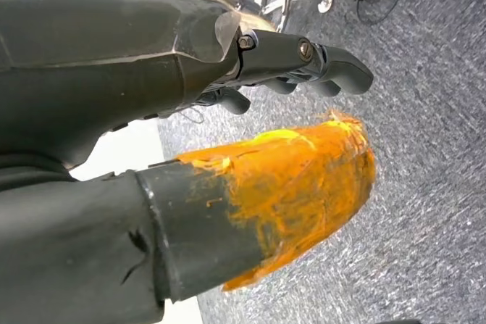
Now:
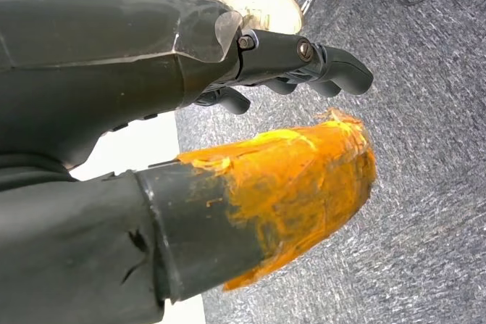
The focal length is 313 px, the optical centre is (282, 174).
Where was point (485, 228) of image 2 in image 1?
[469, 223]
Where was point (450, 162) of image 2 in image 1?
[428, 163]
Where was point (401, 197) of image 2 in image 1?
[387, 203]
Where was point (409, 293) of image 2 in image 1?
[407, 296]
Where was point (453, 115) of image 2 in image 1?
[424, 120]
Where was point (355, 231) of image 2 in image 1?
[349, 242]
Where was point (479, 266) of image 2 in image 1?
[468, 260]
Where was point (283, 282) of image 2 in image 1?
[284, 302]
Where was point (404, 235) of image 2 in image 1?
[395, 240]
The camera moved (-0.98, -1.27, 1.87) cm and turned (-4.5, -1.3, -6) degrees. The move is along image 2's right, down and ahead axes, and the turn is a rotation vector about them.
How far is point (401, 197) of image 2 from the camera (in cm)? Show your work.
In image 1: (387, 203)
Lens distortion: small
Corrected for the turn = (387, 203) rotated by (4.5, 1.3, 6) degrees = (392, 190)
Parallax in x = 392 - 401 = -9 px, too small to triangulate
Depth by eye ~ 57.8 cm
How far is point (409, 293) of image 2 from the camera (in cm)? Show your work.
In image 1: (407, 296)
Lens distortion: small
Corrected for the turn = (407, 296) rotated by (4.5, 1.3, 6) degrees = (400, 282)
Parallax in y = 282 - 293 = -11 px
Pixels from centre = 282 - 174 = 108 px
Depth = (focal length * move down - pixels from centre * move ahead) / parallax = (313 * (-1.27) - 108 * 1.87) / (-11) = (-397.51 - 201.96) / (-11) = -599.47 / (-11) = 54.5 cm
